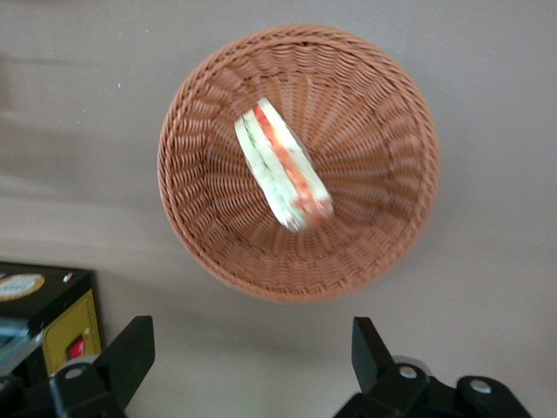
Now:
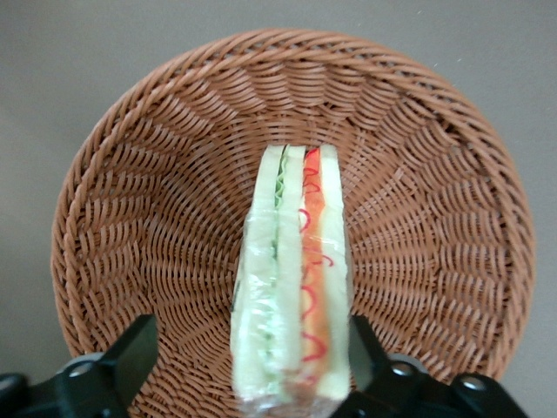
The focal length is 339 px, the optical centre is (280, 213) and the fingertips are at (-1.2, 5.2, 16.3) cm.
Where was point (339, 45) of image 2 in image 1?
[223, 54]
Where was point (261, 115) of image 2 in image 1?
[221, 111]
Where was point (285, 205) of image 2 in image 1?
[258, 143]
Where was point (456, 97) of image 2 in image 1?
[293, 28]
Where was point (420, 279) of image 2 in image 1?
[367, 125]
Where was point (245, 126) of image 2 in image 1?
[219, 122]
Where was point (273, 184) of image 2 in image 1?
[247, 138]
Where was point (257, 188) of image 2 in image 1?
[241, 146]
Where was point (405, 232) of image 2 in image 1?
[338, 108]
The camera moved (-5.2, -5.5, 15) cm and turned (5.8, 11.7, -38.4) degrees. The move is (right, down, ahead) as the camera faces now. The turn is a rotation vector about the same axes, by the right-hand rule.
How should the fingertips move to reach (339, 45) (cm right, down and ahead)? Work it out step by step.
In image 1: (223, 54)
Lens distortion: small
With the camera's turn undone = (223, 54) rotated by (-5.8, -11.7, 38.4) degrees = (259, 66)
Shift in x = 259 - 339 = -80 px
Pixels from centre = 259 - 280 = -21 px
Depth = (focal length · move right - pixels from centre · move ahead) / shift = (339 · (-5.2) - (-21) · 15) / (-80) = (-1762.8 - (-315)) / (-80) = -1447.8 / (-80) = 18.1 cm
Right of the camera = (x - centre x) · depth / focal length = (339 - 280) · 18.1 / 339 = 3.2 cm
Down from the camera = (y - centre y) · depth / focal length = (45 - 213) · 18.1 / 339 = -9.0 cm
From the fingertips = (right, down, depth) - fingertips = (3.2, -9.0, 18.1) - (-1.2, 5.2, 16.3) = (4.4, -14.2, 1.8) cm
If I closed now, would that point be between the fingertips? no
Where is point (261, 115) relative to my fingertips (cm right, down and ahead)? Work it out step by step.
In image 1: (221, 111)
Lens distortion: small
With the camera's turn undone = (221, 111) rotated by (-5.8, -11.7, 38.4) degrees = (222, 105)
Shift in x = 222 - 261 = -39 px
Pixels from centre = 222 - 280 = -58 px
Depth = (focal length · move right - pixels from centre · move ahead) / shift = (339 · (-5.2) - (-58) · 15) / (-39) = (-1762.8 - (-870)) / (-39) = -892.8 / (-39) = 22.9 cm
Right of the camera = (x - centre x) · depth / focal length = (261 - 280) · 22.9 / 339 = -1.3 cm
Down from the camera = (y - centre y) · depth / focal length = (115 - 213) · 22.9 / 339 = -6.6 cm
From the fingertips = (right, down, depth) - fingertips = (-1.3, -6.6, 22.9) - (-1.2, 5.2, 16.3) = (-0.1, -11.8, 6.6) cm
If I closed now, would that point be between the fingertips? no
